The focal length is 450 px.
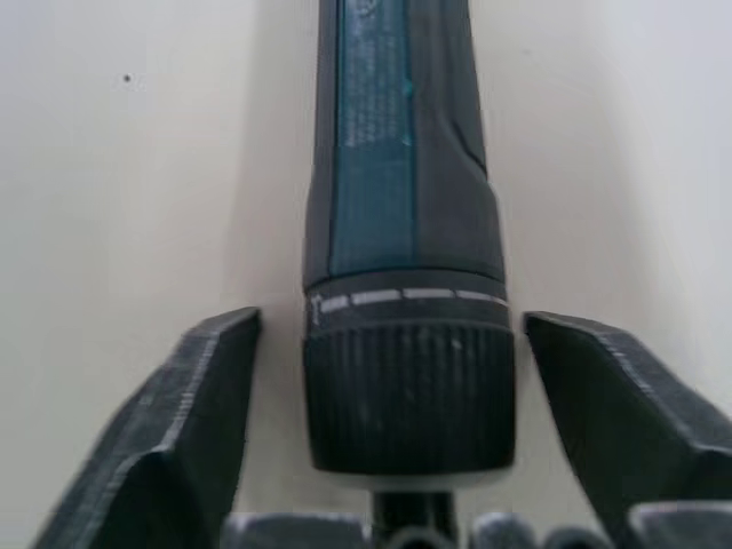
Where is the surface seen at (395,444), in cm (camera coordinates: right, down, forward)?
(0.4, 2.8, 7.1)

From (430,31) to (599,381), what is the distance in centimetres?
7.2

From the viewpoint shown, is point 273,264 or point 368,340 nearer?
point 368,340

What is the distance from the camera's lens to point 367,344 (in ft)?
0.241

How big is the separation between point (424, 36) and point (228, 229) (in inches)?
2.40

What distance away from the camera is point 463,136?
0.084m

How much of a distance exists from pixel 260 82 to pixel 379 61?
0.050 metres

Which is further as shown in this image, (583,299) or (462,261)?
(583,299)

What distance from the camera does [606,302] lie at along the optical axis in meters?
0.101

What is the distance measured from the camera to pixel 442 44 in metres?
0.088

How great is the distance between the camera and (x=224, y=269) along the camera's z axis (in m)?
0.105

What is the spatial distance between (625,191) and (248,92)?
10.0cm

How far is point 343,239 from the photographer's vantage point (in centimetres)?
7.9

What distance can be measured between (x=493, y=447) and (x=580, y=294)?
0.045 metres

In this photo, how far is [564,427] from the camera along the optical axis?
0.280 feet

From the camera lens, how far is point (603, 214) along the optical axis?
0.353ft

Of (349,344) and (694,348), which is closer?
(349,344)

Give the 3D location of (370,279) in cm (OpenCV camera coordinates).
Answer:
(0.0, 0.1, 7.5)

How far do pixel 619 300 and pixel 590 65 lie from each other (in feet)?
0.213

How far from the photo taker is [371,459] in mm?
73

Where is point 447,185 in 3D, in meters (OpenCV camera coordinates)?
(0.014, -0.015, 0.079)
